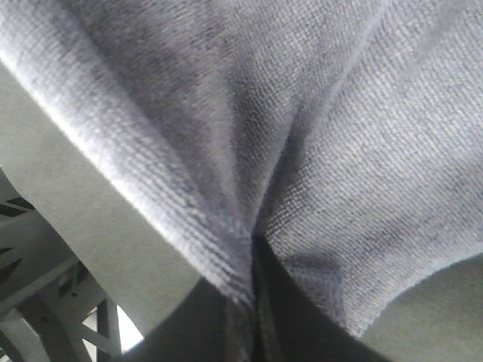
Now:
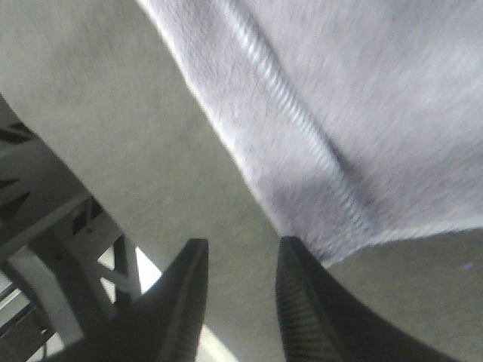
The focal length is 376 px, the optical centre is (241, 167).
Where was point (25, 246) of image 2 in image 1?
[14, 310]
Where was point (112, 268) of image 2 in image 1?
[94, 329]
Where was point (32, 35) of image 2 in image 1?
[28, 128]
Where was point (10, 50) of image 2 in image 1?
[11, 139]
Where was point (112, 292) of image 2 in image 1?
[93, 353]
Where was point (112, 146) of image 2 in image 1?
[84, 207]
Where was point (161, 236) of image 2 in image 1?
[123, 280]
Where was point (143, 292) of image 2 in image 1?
[123, 354]
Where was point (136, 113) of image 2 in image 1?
[100, 180]
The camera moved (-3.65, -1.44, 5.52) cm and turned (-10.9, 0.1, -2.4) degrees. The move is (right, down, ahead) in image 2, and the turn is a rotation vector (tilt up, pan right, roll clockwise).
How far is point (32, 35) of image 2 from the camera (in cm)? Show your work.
Match in image 1: (28, 128)
Lens distortion: small
Corrected for the turn = (28, 128) rotated by (10.9, -0.1, 2.4) degrees = (22, 44)
Shift in x = 22 - 32 = -10 px
Pixels from centre = 22 - 241 = -219 px
Depth = (focal length × move right - pixels from centre × move ahead) / shift = (376 × (-3.65) - (-219) × 5.52) / (-10) = (-1372.4 - (-1208.88)) / (-10) = -163.52 / (-10) = 16.4 cm
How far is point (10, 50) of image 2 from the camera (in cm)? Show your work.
Match in image 1: (11, 139)
Lens distortion: small
Corrected for the turn = (11, 139) rotated by (10.9, -0.1, 2.4) degrees = (5, 55)
Shift in x = 5 - 10 = -5 px, too small to triangulate
Depth by eye ≈ 17.7 cm
